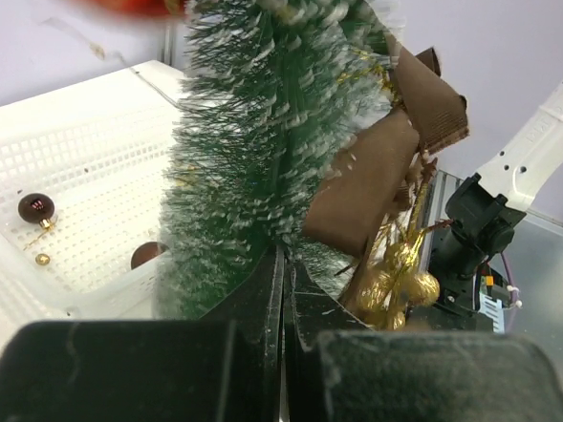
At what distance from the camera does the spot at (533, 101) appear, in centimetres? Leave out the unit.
67.4
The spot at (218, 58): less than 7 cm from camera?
no
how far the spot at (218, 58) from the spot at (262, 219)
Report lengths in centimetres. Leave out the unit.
6.0
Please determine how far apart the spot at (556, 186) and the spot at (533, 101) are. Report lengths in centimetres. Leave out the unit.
17.3
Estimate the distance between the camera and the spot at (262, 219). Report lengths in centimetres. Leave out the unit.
14.5
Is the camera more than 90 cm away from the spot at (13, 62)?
no
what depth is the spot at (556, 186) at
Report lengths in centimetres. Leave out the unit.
71.5
